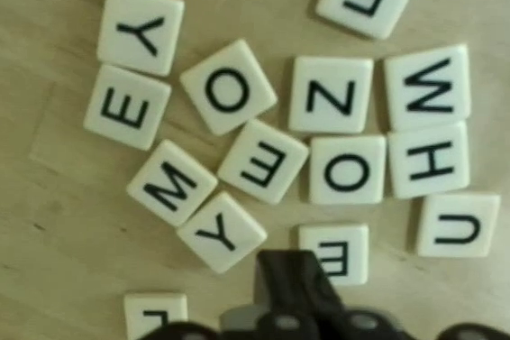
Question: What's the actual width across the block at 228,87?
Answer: approx. 1.9 cm

